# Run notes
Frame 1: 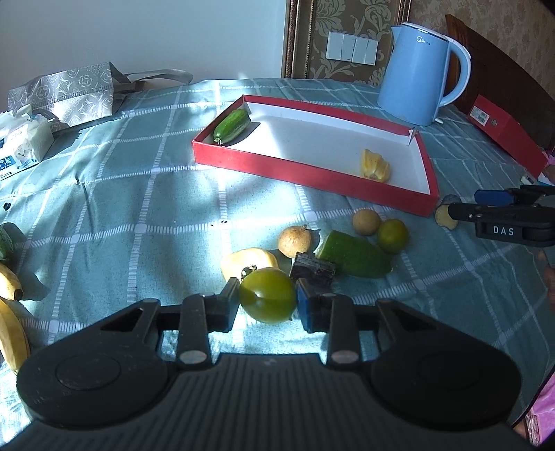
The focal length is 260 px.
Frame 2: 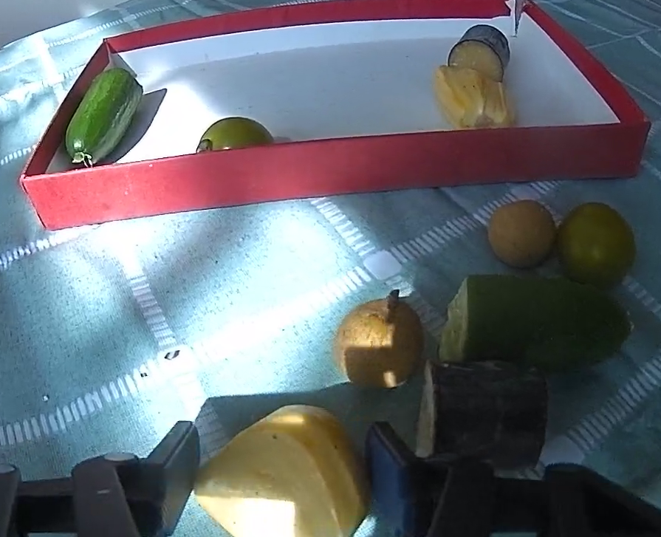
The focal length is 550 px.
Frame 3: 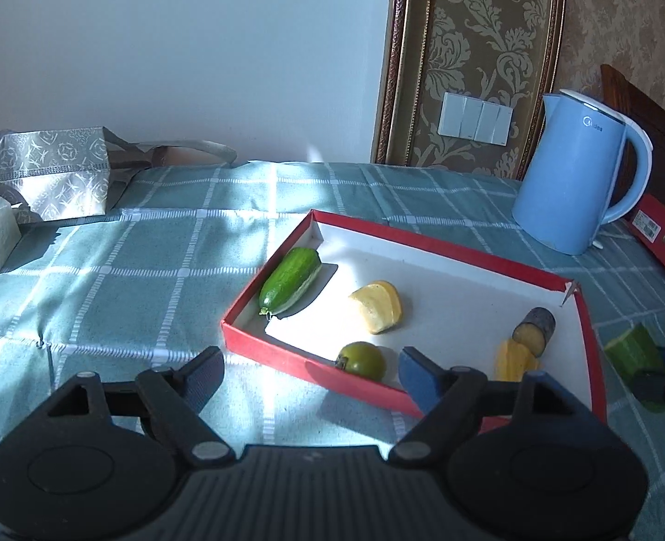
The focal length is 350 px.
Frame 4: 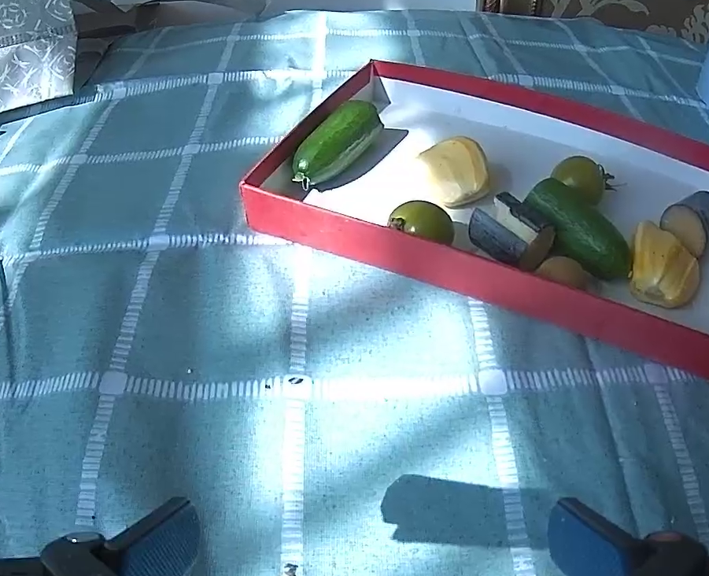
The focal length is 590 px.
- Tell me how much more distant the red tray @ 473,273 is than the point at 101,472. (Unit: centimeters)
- 5.5 cm farther.
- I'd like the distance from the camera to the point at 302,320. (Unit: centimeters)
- 29.2 cm.
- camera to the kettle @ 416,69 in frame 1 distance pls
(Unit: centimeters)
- Approximately 42.5 cm.
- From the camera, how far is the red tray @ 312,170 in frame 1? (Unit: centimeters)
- Approximately 28.1 cm.
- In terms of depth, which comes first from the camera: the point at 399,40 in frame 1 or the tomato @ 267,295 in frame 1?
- The tomato @ 267,295 in frame 1 is the nearer one.
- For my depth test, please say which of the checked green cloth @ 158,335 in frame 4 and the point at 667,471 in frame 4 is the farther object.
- The checked green cloth @ 158,335 in frame 4 is deeper.
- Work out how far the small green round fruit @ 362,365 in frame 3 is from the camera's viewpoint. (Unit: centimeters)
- 22.6 cm from the camera.
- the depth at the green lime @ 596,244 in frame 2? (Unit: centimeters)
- Approximately 19.6 cm.
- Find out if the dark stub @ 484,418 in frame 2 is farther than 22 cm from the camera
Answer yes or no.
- no
